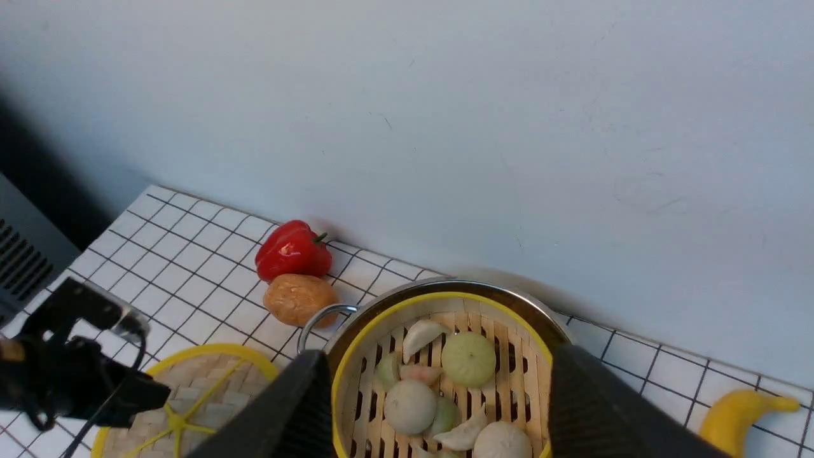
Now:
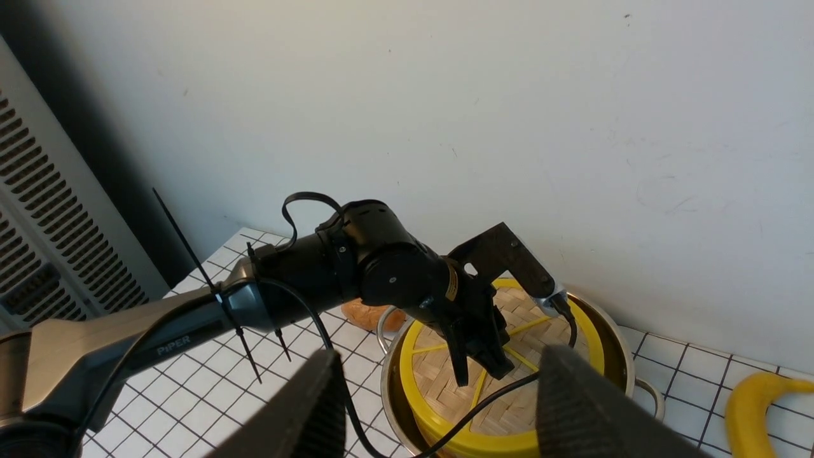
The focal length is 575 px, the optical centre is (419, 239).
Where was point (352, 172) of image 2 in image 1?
[267, 136]
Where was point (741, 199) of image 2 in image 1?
[743, 206]
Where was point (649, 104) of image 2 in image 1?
[638, 86]
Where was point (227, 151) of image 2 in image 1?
[114, 101]
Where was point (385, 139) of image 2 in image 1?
[302, 103]
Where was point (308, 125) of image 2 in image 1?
[206, 78]
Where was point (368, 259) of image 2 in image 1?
moved
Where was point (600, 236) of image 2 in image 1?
[565, 231]
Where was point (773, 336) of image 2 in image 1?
[758, 348]
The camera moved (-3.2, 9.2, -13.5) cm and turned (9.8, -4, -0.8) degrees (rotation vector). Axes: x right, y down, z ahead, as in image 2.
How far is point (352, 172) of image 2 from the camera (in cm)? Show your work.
Same point in image 1: (267, 136)
Lens distortion: small
Without the rotation = (267, 136) rotated by (-9.8, 4, 0.8) degrees = (312, 235)
Disparity in y = 235 - 172 = 63 px
Pixels from centre = 235 - 239 = -4 px
Depth = (focal length · move down - pixels from centre · move ahead) / disparity = (575 · 9.2 - (-4) · (-13.5)) / 63 = (5290 - 54) / 63 = 5236 / 63 = 83.1 cm
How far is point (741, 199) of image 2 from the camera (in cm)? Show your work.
Same point in image 1: (743, 206)
Lens distortion: small
Without the rotation = (743, 206) rotated by (-9.8, 4, 0.8) degrees = (800, 310)
Disparity in y = 310 - 199 = 111 px
Pixels from centre = 310 - 239 = 71 px
Depth = (focal length · move down - pixels from centre · move ahead) / disparity = (575 · 9.2 - 71 · (-13.5)) / 111 = (5290 - (-958.5)) / 111 = 6248.5 / 111 = 56.3 cm
